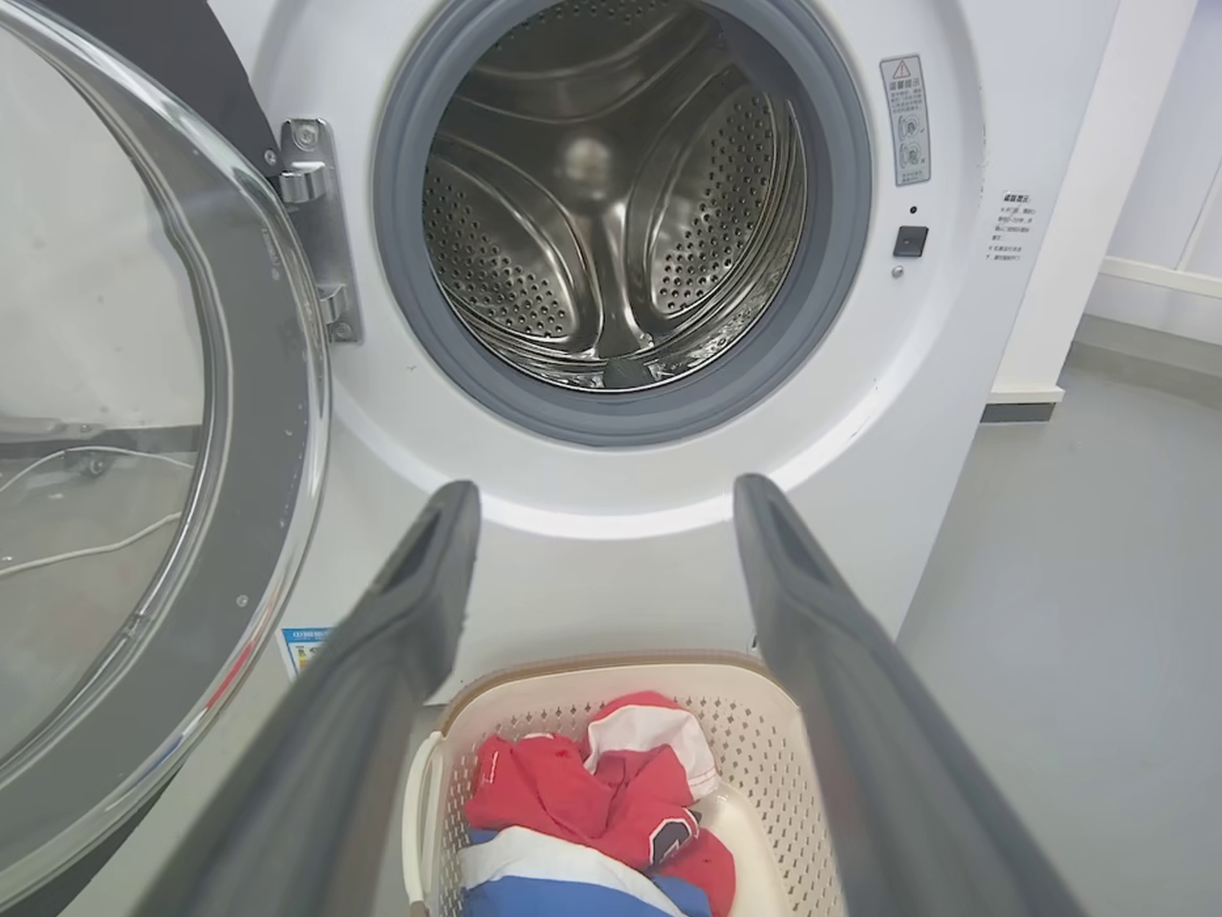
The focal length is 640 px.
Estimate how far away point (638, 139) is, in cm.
76.6
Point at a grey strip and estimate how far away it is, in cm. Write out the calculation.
Location: (904, 117)
Endpoints: (900, 57), (917, 184)
Size in the image = sqrt((917 - 900)^2 + (184 - 57)^2) = 128 px
Actual size ≈ 8.3 cm
Depth = focal length * actual size / size in the image = 640 * 8.3 / 128 = 41.5 cm
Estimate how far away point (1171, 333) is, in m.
1.628
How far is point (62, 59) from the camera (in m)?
0.211
